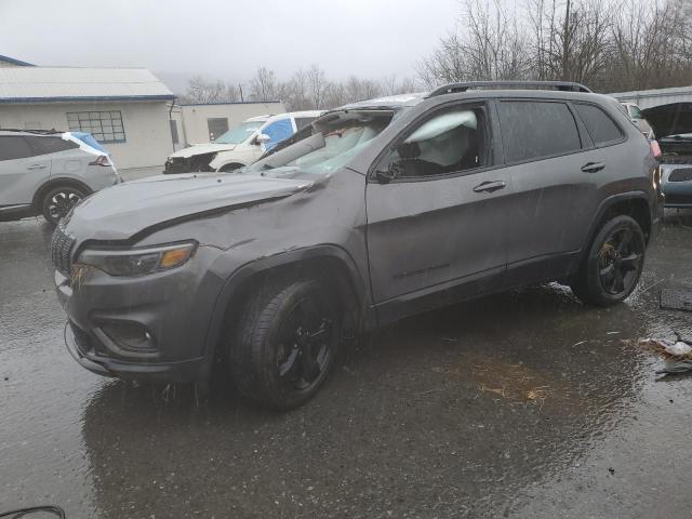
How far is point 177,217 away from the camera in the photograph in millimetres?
2695

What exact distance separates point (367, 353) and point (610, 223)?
2.22m

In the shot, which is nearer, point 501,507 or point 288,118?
point 501,507

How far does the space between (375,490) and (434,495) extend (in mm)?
263

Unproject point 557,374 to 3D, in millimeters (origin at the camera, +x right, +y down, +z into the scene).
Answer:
(1352, 736, 3467)

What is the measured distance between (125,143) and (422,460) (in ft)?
78.1

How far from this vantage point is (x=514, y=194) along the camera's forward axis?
3711mm

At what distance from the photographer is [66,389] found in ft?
11.6

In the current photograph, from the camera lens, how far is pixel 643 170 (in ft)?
14.5

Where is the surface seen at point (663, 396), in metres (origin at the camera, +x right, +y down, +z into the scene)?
(1.87, 0.81, 3.20)

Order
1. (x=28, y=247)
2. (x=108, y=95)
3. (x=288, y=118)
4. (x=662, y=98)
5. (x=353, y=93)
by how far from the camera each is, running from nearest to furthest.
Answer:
(x=28, y=247), (x=288, y=118), (x=662, y=98), (x=108, y=95), (x=353, y=93)

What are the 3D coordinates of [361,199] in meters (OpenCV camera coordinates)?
(0.09, -0.35, 3.14)

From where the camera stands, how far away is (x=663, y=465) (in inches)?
101

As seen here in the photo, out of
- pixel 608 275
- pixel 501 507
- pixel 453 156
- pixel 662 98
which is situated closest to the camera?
pixel 501 507

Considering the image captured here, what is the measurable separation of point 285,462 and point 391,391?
2.89 ft

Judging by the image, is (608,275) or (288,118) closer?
(608,275)

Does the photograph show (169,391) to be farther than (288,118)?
No

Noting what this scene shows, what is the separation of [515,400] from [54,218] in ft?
29.6

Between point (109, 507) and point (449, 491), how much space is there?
1.53 m

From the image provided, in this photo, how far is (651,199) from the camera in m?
4.50

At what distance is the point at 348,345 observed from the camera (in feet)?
13.3

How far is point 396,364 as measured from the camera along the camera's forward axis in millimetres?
3686

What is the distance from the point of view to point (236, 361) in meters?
2.86
